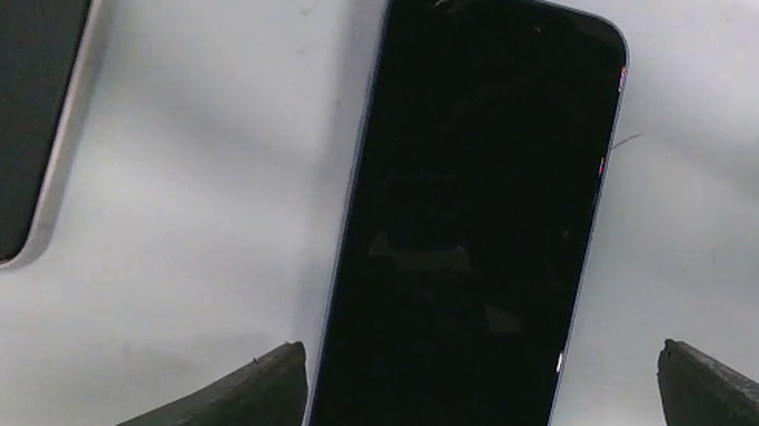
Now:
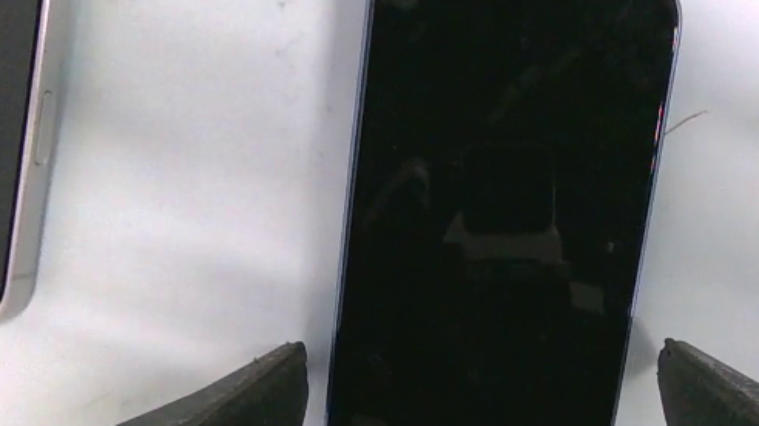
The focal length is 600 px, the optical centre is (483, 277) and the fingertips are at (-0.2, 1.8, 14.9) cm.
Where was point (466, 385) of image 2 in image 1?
[438, 350]
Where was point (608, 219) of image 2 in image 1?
[565, 212]
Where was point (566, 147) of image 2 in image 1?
[533, 153]
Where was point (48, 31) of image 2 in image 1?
[94, 16]
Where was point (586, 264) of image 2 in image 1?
[544, 248]
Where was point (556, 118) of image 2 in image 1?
[526, 129]
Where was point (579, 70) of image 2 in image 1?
[546, 92]
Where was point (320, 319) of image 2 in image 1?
[314, 293]
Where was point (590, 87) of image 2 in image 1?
[554, 106]
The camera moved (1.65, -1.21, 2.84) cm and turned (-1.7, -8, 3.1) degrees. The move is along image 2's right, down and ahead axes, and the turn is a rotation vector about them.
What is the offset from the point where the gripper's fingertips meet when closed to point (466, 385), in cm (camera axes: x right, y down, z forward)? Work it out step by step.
In image 1: (438, 350)
Lens distortion: small
With the camera's turn undone = (438, 350) rotated by (1.7, 8, -3.1) degrees = (525, 332)
Disparity in x = 525 - 466 = 59 px
Pixels from centre = 525 - 483 = 42 px
Depth = (focal length * move right - pixels from centre * move ahead) / disparity = (600 * 1.65 - 42 * 2.84) / 59 = (990 - 119.28) / 59 = 870.72 / 59 = 14.8 cm
Right of the camera = (x - centre x) * depth / focal length = (466 - 483) * 14.8 / 600 = -0.4 cm
Down from the camera = (y - centre y) * depth / focal length = (385 - 277) * 14.8 / 600 = 2.7 cm
From the fingertips = (right, down, depth) - fingertips = (-0.4, 2.7, 14.8) - (-0.2, 1.8, 14.9) = (-0.2, 0.9, -0.1) cm
If I closed now, would that point be between the fingertips? yes
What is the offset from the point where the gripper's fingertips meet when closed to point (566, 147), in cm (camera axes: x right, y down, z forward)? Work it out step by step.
In image 1: (533, 153)
Lens distortion: small
With the camera's turn undone = (533, 153) rotated by (1.7, 8, -3.1) degrees = (612, 127)
Disparity in x = 612 - 566 = 46 px
Pixels from centre = 612 - 483 = 129 px
Depth = (focal length * move right - pixels from centre * move ahead) / disparity = (600 * 1.65 - 129 * 2.84) / 46 = (990 - 366.36) / 46 = 623.64 / 46 = 13.6 cm
Right of the camera = (x - centre x) * depth / focal length = (566 - 483) * 13.6 / 600 = 1.9 cm
Down from the camera = (y - centre y) * depth / focal length = (147 - 277) * 13.6 / 600 = -2.9 cm
From the fingertips = (right, down, depth) - fingertips = (1.9, -2.9, 13.6) - (-0.2, 1.8, 14.9) = (2.1, -4.7, -1.3) cm
If I closed now, would that point be between the fingertips? no
